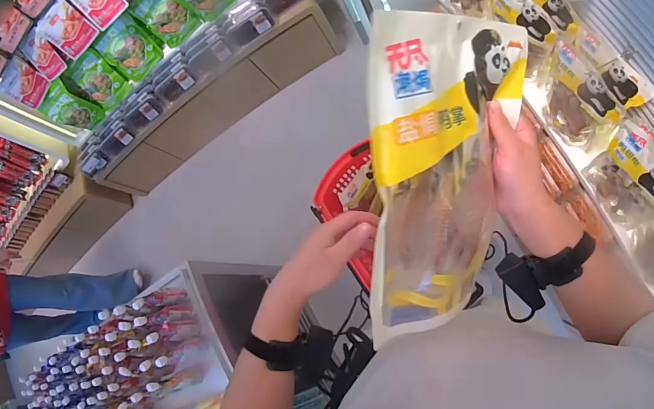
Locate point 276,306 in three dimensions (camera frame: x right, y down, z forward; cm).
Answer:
(-6.0, 11.3, 41.3)

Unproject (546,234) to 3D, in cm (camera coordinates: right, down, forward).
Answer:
(21.7, 3.2, 33.1)

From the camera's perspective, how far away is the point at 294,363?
41.7 cm

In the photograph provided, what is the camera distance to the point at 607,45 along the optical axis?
0.575m

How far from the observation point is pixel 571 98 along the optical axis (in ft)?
2.237

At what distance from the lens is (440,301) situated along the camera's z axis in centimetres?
35.4

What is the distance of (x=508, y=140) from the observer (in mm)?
335

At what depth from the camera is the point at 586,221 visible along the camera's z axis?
31.38 inches

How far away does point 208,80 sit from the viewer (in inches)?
59.76

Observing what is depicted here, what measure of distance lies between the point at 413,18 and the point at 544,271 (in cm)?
28.8

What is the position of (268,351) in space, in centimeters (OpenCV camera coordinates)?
(-7.1, 16.3, 40.0)

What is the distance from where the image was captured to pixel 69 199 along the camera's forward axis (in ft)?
6.080

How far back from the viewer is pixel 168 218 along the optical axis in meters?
2.202
